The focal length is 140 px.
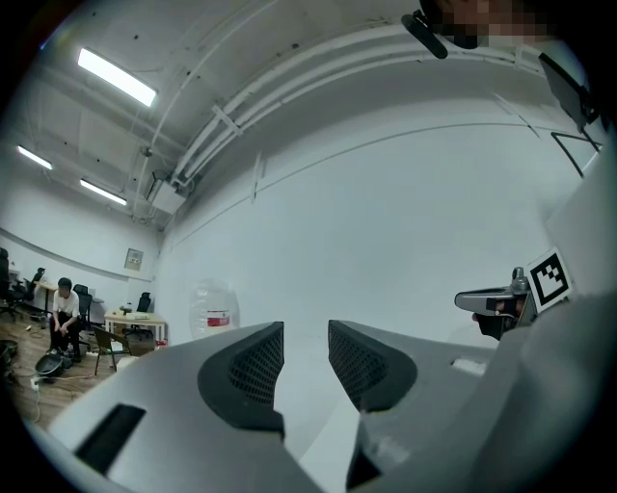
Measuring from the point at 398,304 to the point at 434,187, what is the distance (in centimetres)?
58.4

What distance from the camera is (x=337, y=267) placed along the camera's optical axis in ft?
2.277

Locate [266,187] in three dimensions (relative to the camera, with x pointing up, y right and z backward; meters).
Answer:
(0.513, -0.348, -1.182)

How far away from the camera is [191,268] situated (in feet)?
5.212

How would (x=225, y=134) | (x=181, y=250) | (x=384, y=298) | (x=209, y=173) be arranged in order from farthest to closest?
(x=209, y=173), (x=181, y=250), (x=225, y=134), (x=384, y=298)

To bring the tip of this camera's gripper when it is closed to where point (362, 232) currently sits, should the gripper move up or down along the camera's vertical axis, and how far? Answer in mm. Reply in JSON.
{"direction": "up", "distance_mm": 122}

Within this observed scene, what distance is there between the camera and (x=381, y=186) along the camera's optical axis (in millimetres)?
690

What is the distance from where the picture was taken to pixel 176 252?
7.095ft

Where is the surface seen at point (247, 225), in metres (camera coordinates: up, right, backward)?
(0.175, -0.498, -1.161)

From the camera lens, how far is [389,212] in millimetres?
636

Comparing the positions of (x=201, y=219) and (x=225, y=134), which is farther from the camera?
(x=201, y=219)

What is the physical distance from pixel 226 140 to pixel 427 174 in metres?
1.810

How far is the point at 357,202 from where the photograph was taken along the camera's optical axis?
0.735 meters

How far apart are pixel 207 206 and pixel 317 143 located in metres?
1.734

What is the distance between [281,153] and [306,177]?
24.34 inches

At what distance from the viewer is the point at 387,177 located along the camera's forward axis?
0.685 meters

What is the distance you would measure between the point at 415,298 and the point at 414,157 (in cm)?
74.4

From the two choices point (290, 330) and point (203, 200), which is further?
point (203, 200)

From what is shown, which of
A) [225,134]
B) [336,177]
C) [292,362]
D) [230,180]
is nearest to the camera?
[292,362]

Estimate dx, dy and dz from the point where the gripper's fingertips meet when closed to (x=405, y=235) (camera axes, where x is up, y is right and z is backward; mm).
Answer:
(103, 428, -465)

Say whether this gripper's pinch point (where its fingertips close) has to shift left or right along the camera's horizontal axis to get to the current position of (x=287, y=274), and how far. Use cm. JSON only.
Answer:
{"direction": "left", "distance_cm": 11.9}

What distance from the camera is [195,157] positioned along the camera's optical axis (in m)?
1.483

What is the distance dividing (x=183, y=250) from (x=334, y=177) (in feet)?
8.106

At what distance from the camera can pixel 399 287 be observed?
534 mm

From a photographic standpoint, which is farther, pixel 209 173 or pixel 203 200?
pixel 209 173

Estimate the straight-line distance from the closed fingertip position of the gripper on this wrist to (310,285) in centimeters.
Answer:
64.3

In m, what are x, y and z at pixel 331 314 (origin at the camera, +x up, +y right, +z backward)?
(-0.318, 0.113, -0.642)
